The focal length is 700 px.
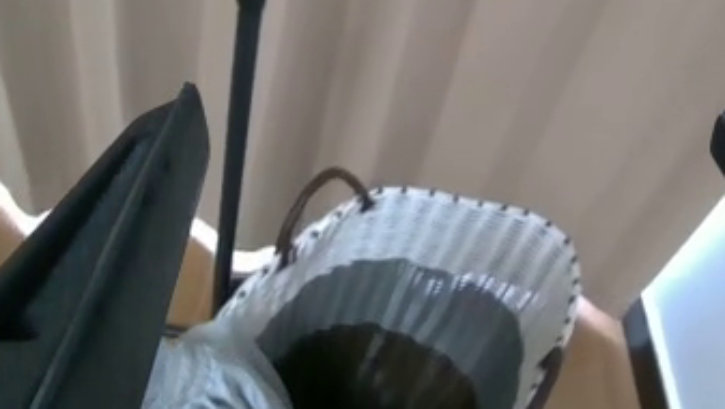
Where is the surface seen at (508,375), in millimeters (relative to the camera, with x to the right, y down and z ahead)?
(205, 234, 966)

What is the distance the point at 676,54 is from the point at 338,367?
2.238ft

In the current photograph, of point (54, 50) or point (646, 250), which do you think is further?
point (646, 250)

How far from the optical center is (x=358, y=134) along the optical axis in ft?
3.541

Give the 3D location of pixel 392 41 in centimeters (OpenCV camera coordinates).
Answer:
(4.5, -22.3, 94.6)

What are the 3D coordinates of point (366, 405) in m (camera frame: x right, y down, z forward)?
(0.012, 0.302, 1.084)

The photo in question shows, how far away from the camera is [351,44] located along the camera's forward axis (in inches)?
37.06

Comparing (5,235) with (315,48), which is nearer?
(315,48)

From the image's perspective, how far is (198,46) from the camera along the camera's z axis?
949 mm

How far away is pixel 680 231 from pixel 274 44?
723 mm

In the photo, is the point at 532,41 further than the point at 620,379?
No

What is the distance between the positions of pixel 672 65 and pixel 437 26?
0.362 meters

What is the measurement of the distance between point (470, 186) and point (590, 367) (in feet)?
1.362

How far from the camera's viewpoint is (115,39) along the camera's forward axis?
969 millimetres

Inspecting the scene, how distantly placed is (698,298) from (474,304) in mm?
408

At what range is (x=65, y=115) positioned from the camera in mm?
1057

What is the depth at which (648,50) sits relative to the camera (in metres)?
0.965

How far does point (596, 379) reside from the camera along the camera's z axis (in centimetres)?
125.9

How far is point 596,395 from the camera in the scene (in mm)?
1242

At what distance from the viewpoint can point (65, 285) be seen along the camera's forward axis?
0.128m

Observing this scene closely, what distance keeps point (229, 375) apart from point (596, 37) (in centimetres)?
66.0
